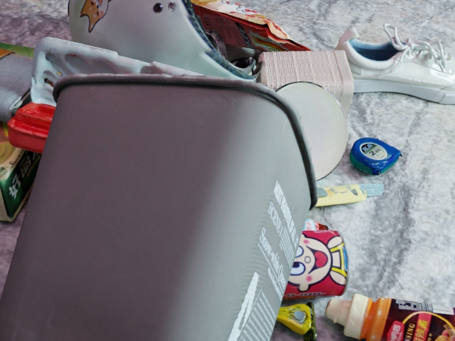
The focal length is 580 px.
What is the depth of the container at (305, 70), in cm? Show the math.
Edge pixels: (260, 54), (354, 88)
Real size ~ 12.9 cm
Apparent size = sqrt((354 - 260)**2 + (88 - 54)**2) = 100 px
Distance = focal length * real size / apparent size = 580 * 12.9 / 100 = 74.8 cm
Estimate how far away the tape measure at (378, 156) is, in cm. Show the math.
Edge pixels: (352, 145), (392, 166)
Real size ~ 5.6 cm
Apparent size = sqrt((392 - 352)**2 + (166 - 145)**2) = 45 px
Distance = focal length * real size / apparent size = 580 * 5.6 / 45 = 72.2 cm
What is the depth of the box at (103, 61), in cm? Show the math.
Edge pixels: (11, 143), (170, 65)
Real size ~ 17.7 cm
Apparent size = sqrt((170 - 11)**2 + (143 - 65)**2) = 177 px
Distance = focal length * real size / apparent size = 580 * 17.7 / 177 = 58.0 cm
